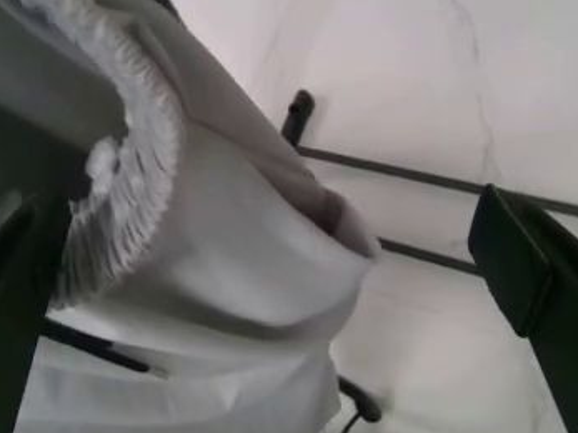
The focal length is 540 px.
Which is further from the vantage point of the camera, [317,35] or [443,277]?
[317,35]

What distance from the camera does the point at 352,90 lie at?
3.789ft

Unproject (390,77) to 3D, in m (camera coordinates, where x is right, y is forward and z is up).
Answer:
(0.205, 1.141, 0.288)

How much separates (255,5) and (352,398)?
0.932 m

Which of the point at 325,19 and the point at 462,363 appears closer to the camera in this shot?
the point at 462,363

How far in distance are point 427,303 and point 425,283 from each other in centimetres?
3.5

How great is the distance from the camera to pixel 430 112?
1088 mm

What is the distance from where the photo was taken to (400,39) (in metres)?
1.168

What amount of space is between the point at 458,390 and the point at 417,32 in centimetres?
71.9

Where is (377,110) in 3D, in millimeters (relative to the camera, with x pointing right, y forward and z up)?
(175, 1122, 215)

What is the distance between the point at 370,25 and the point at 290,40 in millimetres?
181

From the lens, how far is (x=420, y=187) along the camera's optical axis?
1037mm

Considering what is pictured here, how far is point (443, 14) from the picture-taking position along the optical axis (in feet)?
3.811

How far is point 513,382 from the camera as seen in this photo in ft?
2.895

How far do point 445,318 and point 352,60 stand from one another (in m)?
0.578

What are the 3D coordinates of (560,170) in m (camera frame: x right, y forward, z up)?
(0.465, 0.981, 0.079)

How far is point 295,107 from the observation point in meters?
1.138

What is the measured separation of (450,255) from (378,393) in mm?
270

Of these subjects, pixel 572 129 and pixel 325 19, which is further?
pixel 325 19

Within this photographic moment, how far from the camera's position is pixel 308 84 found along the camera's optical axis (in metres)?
1.194

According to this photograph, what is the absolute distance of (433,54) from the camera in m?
1.133
